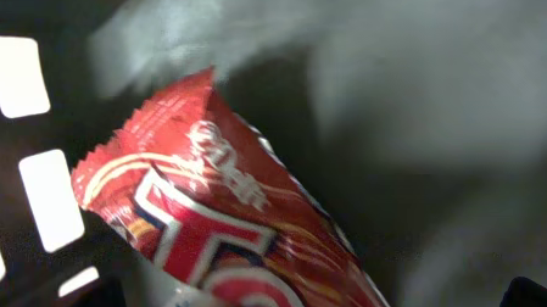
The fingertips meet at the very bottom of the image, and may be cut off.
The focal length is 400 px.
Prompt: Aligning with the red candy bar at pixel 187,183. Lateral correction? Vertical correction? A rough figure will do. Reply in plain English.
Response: In the plane normal to the approach direction, the tool must move to align with the red candy bar at pixel 187,183 by 3 cm left and 3 cm up.

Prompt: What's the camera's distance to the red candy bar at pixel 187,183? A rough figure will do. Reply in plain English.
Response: The camera is separated from the red candy bar at pixel 187,183 by 9 cm.

